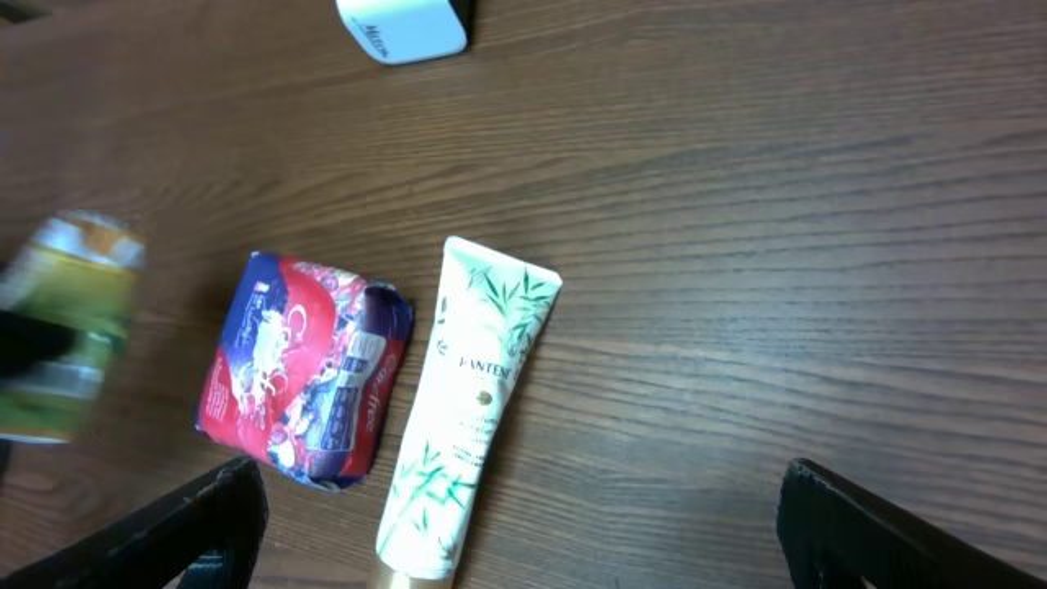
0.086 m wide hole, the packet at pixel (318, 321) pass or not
No

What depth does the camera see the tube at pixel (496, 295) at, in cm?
Approx. 30.4 cm

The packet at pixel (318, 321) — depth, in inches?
Approx. 12.8 in

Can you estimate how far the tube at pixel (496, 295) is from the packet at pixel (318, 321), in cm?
Approx. 11.4 cm

